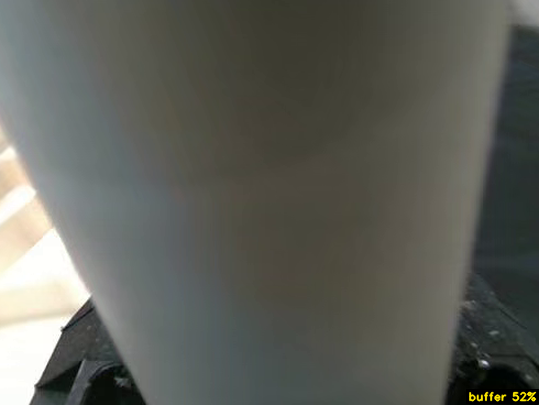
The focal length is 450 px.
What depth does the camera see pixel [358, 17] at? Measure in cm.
About 4.0cm.
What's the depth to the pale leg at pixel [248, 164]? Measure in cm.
About 4.4cm.
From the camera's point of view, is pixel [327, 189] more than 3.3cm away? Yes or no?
Yes.
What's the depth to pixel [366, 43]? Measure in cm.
About 4.1cm.
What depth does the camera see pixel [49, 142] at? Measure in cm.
About 4.8cm.
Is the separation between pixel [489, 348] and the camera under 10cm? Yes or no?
Yes.
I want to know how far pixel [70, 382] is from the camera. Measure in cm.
About 6.2cm.
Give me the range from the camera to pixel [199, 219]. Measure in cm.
About 4.8cm.
